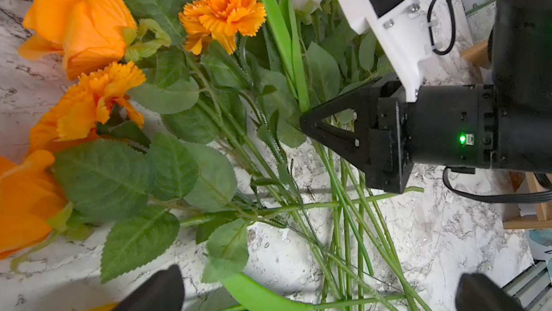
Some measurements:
**Question:** Which direction, as seen by the camera, would carry the orange rose seen at (78, 17) away from the orange marigold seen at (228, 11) rather than toward it: right or left?
[A] left
[B] right
**Answer:** [A] left

**Question:** To put the orange marigold on the opposite side of the orange rose seen at (78, 17) in the camera's view, should it be moved right or left?
[A] left
[B] right
**Answer:** [A] left

